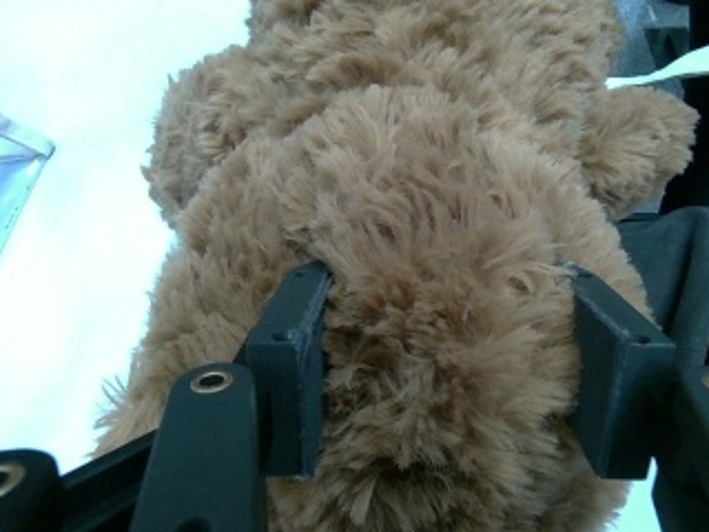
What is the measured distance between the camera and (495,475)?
2.96 inches

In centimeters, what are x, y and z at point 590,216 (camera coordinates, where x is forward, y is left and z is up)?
(9.7, -5.0, 1.1)

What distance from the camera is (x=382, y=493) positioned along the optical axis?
79 mm

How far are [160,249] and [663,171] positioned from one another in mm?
217

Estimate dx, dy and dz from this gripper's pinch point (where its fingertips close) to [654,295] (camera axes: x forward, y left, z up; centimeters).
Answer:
(18.8, -17.9, -1.2)

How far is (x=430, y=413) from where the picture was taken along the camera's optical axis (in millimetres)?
78

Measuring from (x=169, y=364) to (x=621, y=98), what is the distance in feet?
0.508

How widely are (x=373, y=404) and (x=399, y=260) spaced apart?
0.99 inches

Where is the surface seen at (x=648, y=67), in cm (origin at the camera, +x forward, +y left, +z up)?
(118.7, -76.6, 51.9)

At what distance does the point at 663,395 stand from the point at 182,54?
33.2 centimetres

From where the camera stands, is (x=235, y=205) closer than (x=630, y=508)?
Yes

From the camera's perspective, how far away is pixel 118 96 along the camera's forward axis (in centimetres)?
30.3

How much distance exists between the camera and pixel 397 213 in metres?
0.089

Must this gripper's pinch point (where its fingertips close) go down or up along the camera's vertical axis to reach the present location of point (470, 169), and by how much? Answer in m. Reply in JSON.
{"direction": "up", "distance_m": 0.027}

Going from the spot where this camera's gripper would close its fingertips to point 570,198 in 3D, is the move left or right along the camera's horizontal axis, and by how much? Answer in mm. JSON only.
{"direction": "right", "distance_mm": 26}

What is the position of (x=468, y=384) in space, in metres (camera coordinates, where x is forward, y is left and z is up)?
(0.078, -0.019, -0.020)

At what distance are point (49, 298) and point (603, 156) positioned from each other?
0.792ft

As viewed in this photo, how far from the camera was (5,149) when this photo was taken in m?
0.281

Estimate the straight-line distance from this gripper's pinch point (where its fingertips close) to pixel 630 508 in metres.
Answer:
0.114

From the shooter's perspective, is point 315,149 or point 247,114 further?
point 247,114

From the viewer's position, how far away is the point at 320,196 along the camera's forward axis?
0.094 metres

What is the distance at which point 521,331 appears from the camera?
80mm

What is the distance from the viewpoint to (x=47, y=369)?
215 millimetres

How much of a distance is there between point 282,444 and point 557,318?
0.050 meters

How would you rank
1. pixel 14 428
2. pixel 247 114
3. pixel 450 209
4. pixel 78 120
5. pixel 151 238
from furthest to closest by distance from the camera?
pixel 78 120 → pixel 151 238 → pixel 14 428 → pixel 247 114 → pixel 450 209

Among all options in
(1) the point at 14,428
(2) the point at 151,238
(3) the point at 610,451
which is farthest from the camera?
(2) the point at 151,238
